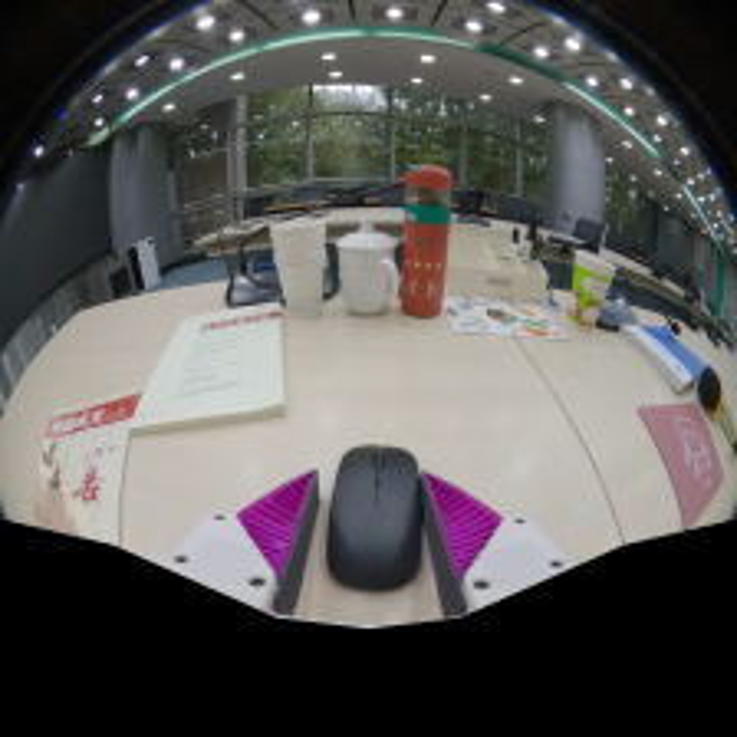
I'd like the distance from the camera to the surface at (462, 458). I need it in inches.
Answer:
Close to 8.6 inches.
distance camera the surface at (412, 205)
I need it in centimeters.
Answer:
It's roughly 34.1 centimeters from the lens.
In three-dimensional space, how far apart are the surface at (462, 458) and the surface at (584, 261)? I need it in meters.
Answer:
It's about 0.407 meters.
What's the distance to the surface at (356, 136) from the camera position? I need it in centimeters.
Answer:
Close to 371.9 centimeters.
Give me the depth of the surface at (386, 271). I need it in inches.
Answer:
It's roughly 14.6 inches from the lens.
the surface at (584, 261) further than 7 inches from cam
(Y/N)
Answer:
Y
